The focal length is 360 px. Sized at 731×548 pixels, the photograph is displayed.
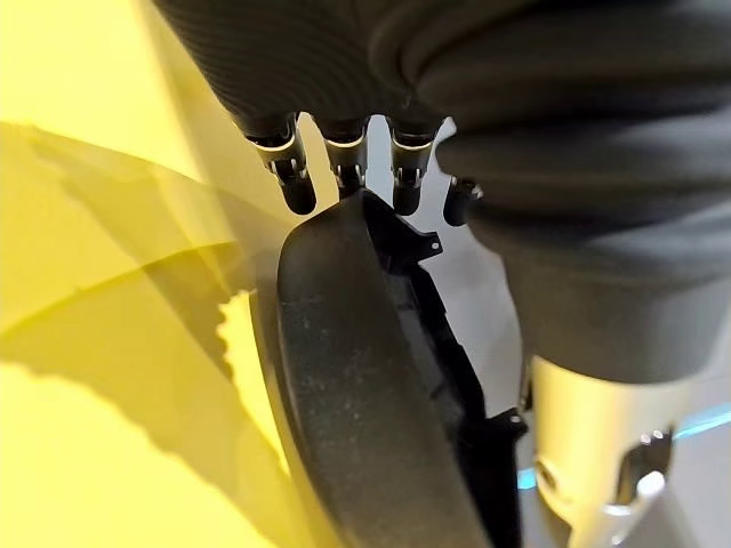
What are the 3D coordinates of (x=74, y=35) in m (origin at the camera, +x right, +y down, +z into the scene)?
(-0.135, -0.117, 0.159)

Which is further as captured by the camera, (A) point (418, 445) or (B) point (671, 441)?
(A) point (418, 445)

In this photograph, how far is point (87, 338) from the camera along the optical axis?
12.6 cm

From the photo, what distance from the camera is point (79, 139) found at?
0.147 m

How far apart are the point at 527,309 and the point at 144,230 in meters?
0.148

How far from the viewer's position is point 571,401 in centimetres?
6.3

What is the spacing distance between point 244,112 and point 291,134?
0.026m

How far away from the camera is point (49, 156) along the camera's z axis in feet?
0.463

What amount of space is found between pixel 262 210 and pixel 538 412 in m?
0.145

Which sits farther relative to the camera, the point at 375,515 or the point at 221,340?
the point at 221,340

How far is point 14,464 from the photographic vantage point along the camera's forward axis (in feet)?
0.352

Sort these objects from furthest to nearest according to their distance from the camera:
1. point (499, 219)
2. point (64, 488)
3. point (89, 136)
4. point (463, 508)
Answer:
point (89, 136) > point (64, 488) > point (463, 508) > point (499, 219)

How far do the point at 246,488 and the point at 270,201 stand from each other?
123 mm

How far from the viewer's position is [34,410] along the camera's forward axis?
0.375 feet

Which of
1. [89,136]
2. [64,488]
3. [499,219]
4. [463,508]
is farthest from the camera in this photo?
[89,136]

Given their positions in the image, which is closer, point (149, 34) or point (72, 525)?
point (72, 525)

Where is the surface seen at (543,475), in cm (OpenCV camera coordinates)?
(3.3, 3.6, 7.1)

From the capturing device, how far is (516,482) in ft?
0.528

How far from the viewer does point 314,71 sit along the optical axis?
7.5cm

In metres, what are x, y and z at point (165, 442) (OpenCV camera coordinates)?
(-0.072, 0.051, 0.123)

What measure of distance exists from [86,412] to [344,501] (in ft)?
0.303

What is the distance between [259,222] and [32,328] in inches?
3.51

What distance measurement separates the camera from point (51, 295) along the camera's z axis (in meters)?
0.126
